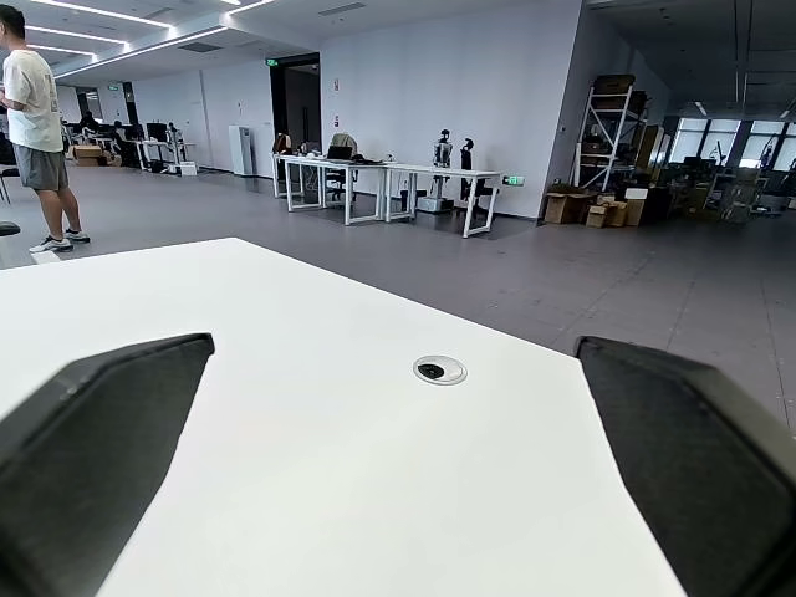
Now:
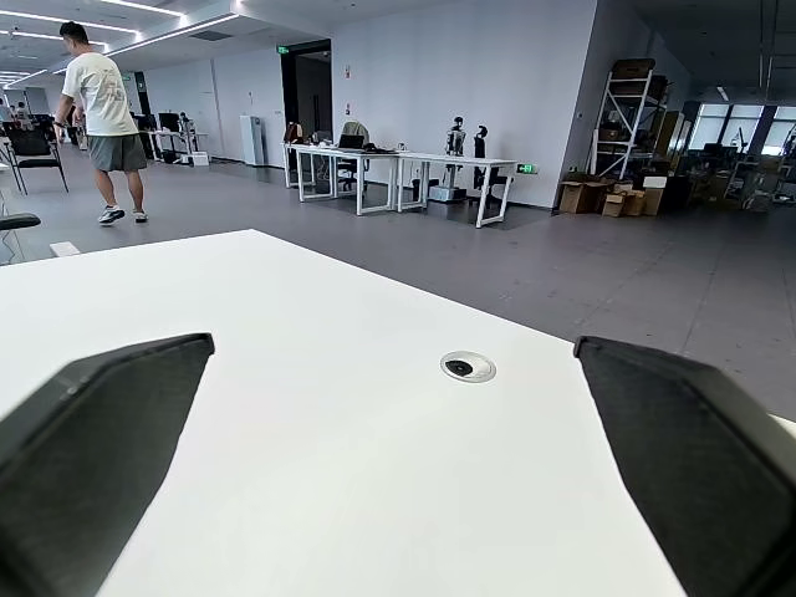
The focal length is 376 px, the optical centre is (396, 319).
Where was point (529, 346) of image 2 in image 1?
[502, 350]
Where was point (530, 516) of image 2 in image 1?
[491, 511]
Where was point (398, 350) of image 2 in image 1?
[374, 354]
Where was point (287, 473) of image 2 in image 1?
[255, 474]
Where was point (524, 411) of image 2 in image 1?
[492, 411]
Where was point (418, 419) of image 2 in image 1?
[389, 421]
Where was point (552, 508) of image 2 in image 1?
[513, 503]
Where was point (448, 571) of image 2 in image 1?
[408, 565]
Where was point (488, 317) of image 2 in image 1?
[464, 323]
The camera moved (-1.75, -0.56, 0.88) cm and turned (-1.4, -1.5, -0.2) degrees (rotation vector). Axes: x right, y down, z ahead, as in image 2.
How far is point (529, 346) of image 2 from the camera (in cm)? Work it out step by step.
Same point in image 1: (502, 350)
Lens distortion: small
Corrected for the turn = (502, 350) rotated by (1.4, 1.5, 0.2) degrees = (512, 341)
Shift in x = 512 − 529 = -17 px
Pixels from centre = 512 − 396 = 116 px
Depth = (focal length × move right − pixels from centre × move ahead) / shift = (376 × (-1.75) − 116 × 0.88) / (-17) = (-658 − 102.08) / (-17) = -760.08 / (-17) = 44.7 cm
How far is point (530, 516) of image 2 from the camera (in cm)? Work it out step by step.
Same point in image 1: (491, 511)
Lens distortion: small
Corrected for the turn = (491, 511) rotated by (1.4, 1.5, 0.2) degrees = (500, 501)
Shift in x = 500 − 530 = -30 px
Pixels from centre = 500 − 396 = 104 px
Depth = (focal length × move right − pixels from centre × move ahead) / shift = (376 × (-1.75) − 104 × 0.88) / (-30) = (-658 − 91.52) / (-30) = -749.52 / (-30) = 25.0 cm
